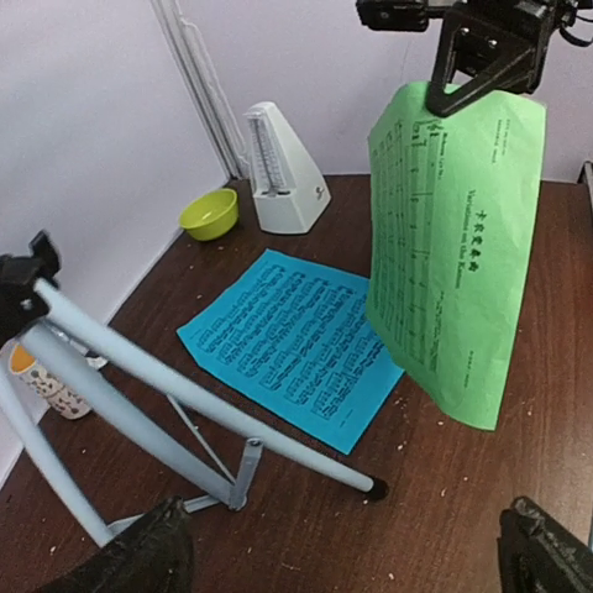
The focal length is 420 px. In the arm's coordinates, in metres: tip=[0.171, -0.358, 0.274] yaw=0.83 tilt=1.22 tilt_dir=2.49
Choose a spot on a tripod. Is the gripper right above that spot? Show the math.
Tripod: at (14, 299)
Spot straight below the gripper: below the picture
Offset right in the picture: about -0.138 m
Offset up in the picture: about 0.075 m
Picture right, in the arm's axes = (cos(yaw), sin(yaw)) = (cos(0.83), sin(0.83)) = (0.675, 0.738)
Picture up, in the arm's axes = (-sin(yaw), cos(yaw)) = (-0.738, 0.675)
Move = offset right * picture right + offset up * picture up = -0.138 * (0.675, 0.738) + 0.075 * (-0.738, 0.675) = (-0.149, -0.051) m
New position = tip + move = (0.171, -0.358) + (-0.149, -0.051) = (0.022, -0.409) m
Distance to move = sqrt((-0.149)^2 + (-0.051)^2) = 0.157 m
Lined up (within 0.02 m)? 0.157 >= 0.02, so no
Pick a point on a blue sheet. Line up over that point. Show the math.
Blue sheet: at (288, 339)
Spot straight below the gripper: below the picture
Offset right in the picture: about -0.136 m
Offset up in the picture: about 0.300 m
Picture right, in the arm's axes = (cos(yaw), sin(yaw)) = (cos(0.83), sin(0.83)) = (0.675, 0.738)
Picture up, in the arm's axes = (-sin(yaw), cos(yaw)) = (-0.738, 0.675)
Move = offset right * picture right + offset up * picture up = -0.136 * (0.675, 0.738) + 0.300 * (-0.738, 0.675) = (-0.313, 0.102) m
New position = tip + move = (0.171, -0.358) + (-0.313, 0.102) = (-0.142, -0.256) m
Distance to move = sqrt((-0.313)^2 + 0.102^2) = 0.329 m
Lined up before moving (within 0.02 m)? 0.329 >= 0.02, so no
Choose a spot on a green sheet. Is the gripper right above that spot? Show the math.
Green sheet: at (456, 179)
Spot straight below the gripper: below the picture
Offset right in the picture: about 0.062 m
Offset up in the picture: about 0.190 m
Picture right, in the arm's axes = (cos(yaw), sin(yaw)) = (cos(0.83), sin(0.83)) = (0.675, 0.738)
Picture up, in the arm's axes = (-sin(yaw), cos(yaw)) = (-0.738, 0.675)
Move = offset right * picture right + offset up * picture up = 0.062 * (0.675, 0.738) + 0.190 * (-0.738, 0.675) = (-0.098, 0.174) m
New position = tip + move = (0.171, -0.358) + (-0.098, 0.174) = (0.073, -0.184) m
Distance to move = sqrt((-0.098)^2 + 0.174^2) = 0.200 m
Lined up (within 0.02 m)? 0.200 >= 0.02, so no
